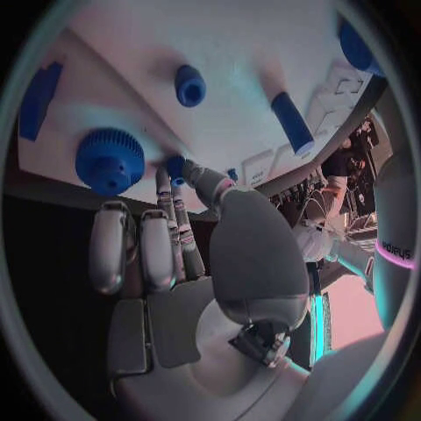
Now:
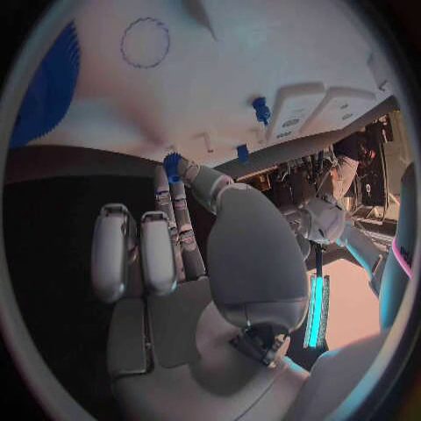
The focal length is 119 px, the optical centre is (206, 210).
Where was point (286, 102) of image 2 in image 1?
[248, 167]
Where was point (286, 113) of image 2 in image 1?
[251, 171]
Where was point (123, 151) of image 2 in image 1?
[149, 202]
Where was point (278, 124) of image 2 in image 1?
[248, 177]
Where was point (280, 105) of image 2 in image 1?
[245, 169]
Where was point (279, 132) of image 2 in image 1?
[252, 181]
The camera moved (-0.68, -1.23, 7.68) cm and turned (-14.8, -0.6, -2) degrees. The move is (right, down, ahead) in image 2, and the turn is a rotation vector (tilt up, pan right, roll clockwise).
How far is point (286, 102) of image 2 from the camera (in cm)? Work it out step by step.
In image 1: (248, 167)
Lens distortion: too large to triangulate
Depth by eye: about 8.2 cm
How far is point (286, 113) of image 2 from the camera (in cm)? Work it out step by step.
In image 1: (251, 171)
Lens distortion: too large to triangulate
Depth by eye: about 10.0 cm
